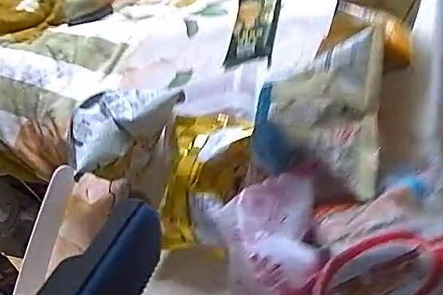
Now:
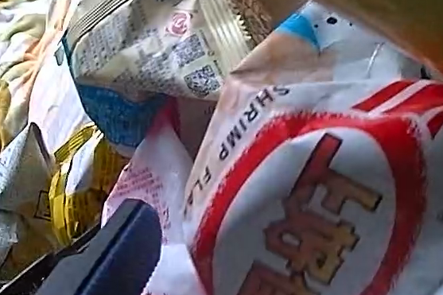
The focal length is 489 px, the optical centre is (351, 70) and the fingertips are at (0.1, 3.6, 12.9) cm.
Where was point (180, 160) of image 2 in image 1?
[310, 199]
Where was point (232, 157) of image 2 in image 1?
[376, 233]
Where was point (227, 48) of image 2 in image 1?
[367, 164]
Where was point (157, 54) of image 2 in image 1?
[328, 145]
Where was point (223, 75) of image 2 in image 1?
[359, 177]
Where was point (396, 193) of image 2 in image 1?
[429, 278]
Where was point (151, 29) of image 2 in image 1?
[330, 127]
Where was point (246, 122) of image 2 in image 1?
[389, 223]
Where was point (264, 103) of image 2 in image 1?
[400, 220]
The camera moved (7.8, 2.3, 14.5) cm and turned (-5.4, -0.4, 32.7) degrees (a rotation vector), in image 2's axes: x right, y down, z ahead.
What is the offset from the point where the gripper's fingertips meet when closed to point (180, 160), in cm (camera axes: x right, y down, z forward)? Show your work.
Match in image 1: (310, 199)
Lens distortion: noticeable, but triangulation still works here
Corrected for the turn = (310, 199) rotated by (5.4, 0.4, -32.7) degrees = (376, 154)
Parallax in x = 376 − 180 = 196 px
Pixels from centre = 376 − 351 = 25 px
Depth = (focal length × move right − pixels from centre × move ahead) ÷ parallax = (489 × 7.8 − 25 × 14.5) ÷ 196 = (3814.2 − 362.5) ÷ 196 = 3451.7 ÷ 196 = 17.6 cm
Right of the camera ≈ -6.5 cm
Down from the camera ≈ 3.4 cm
From the fingertips = (right, down, depth) − fingertips = (-6.5, 3.4, 17.6) − (0.1, 3.6, 12.9) = (-6.6, -0.2, 4.7) cm
Is that point where the fingertips would close? no
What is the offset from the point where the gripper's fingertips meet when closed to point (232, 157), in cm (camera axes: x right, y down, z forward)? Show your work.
Match in image 1: (376, 233)
Lens distortion: small
Corrected for the turn = (376, 233) rotated by (5.4, 0.4, -32.7) degrees = (448, 147)
Parallax in x = 448 − 232 = 216 px
Pixels from centre = 448 − 351 = 97 px
Depth = (focal length × move right − pixels from centre × move ahead) ÷ parallax = (489 × 7.8 − 97 × 14.5) ÷ 216 = (3814.2 − 1406.5) ÷ 216 = 2407.7 ÷ 216 = 11.1 cm
Right of the camera ≈ -2.8 cm
Down from the camera ≈ 2.1 cm
From the fingertips = (right, down, depth) − fingertips = (-2.8, 2.1, 11.1) − (0.1, 3.6, 12.9) = (-2.9, -1.5, -1.8) cm
Is that point where the fingertips would close? no
